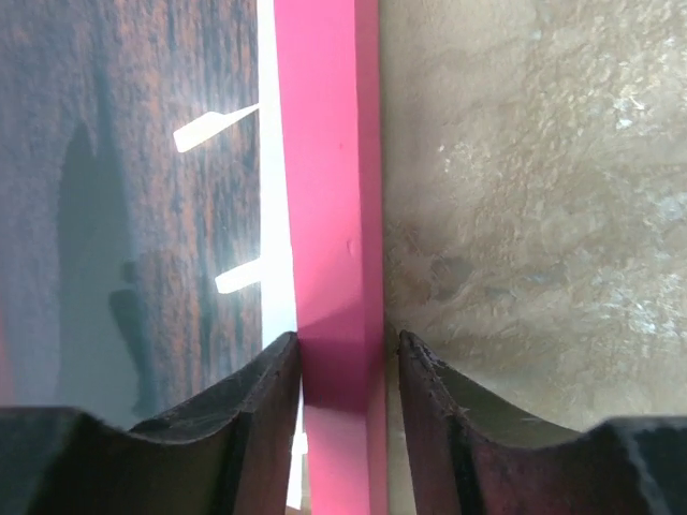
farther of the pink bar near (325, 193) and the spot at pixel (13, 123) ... The spot at pixel (13, 123)
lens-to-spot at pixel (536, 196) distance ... 12.7 cm
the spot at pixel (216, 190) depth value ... 15.6 cm
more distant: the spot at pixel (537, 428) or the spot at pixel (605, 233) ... The spot at pixel (605, 233)
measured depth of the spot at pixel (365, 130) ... 11.6 cm
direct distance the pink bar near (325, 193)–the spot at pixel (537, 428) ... 7.2 cm
